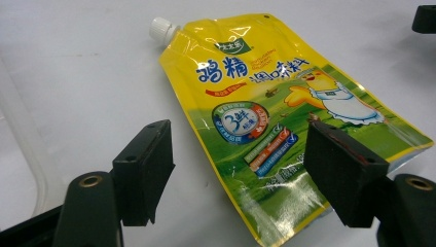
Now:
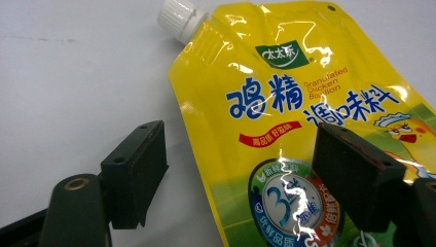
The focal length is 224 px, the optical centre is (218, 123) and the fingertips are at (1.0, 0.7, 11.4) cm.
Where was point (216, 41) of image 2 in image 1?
[186, 41]
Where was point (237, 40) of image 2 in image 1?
[200, 40]
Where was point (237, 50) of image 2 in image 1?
[200, 46]
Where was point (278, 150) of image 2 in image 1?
[231, 97]
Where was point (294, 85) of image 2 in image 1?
[240, 62]
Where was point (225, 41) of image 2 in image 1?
[192, 41]
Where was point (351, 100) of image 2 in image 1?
[279, 66]
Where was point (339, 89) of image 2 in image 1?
[271, 61]
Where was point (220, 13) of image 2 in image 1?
[188, 26]
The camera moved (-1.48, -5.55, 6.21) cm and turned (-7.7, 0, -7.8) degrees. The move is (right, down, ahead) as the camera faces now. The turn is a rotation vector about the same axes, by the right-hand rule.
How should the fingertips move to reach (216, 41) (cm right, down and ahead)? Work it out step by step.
Same point in image 1: (186, 41)
Lens distortion: small
With the camera's turn undone = (186, 41) rotated by (7.7, 0, 7.8) degrees = (198, 1)
Disparity in y = 1 - 41 = -40 px
Pixels from centre = 1 - 123 = -122 px
Depth = (focal length * move down - pixels from centre * move ahead) / disparity = (224 * (-5.55) - (-122) * 6.21) / (-40) = (-1243.2 - (-757.62)) / (-40) = -485.58 / (-40) = 12.1 cm
Right of the camera = (x - centre x) * depth / focal length = (216 - 218) * 12.1 / 224 = -0.1 cm
Down from the camera = (y - centre y) * depth / focal length = (41 - 123) * 12.1 / 224 = -4.4 cm
From the fingertips = (right, down, depth) - fingertips = (-0.1, -4.4, 12.1) - (1.0, 0.7, 11.4) = (-1.1, -5.1, 0.7) cm
Between the fingers? no
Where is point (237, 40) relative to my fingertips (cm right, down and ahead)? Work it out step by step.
Same point in image 1: (200, 40)
Lens distortion: small
With the camera's turn undone = (200, 40) rotated by (7.7, 0, 7.8) degrees = (213, 2)
Disparity in y = 2 - 40 = -38 px
Pixels from centre = 2 - 123 = -121 px
Depth = (focal length * move down - pixels from centre * move ahead) / disparity = (224 * (-5.55) - (-121) * 6.21) / (-38) = (-1243.2 - (-751.41)) / (-38) = -491.79 / (-38) = 12.9 cm
Right of the camera = (x - centre x) * depth / focal length = (237 - 218) * 12.9 / 224 = 1.1 cm
Down from the camera = (y - centre y) * depth / focal length = (40 - 123) * 12.9 / 224 = -4.8 cm
From the fingertips = (right, down, depth) - fingertips = (1.1, -4.8, 12.9) - (1.0, 0.7, 11.4) = (0.1, -5.5, 1.5) cm
Between the fingers? no
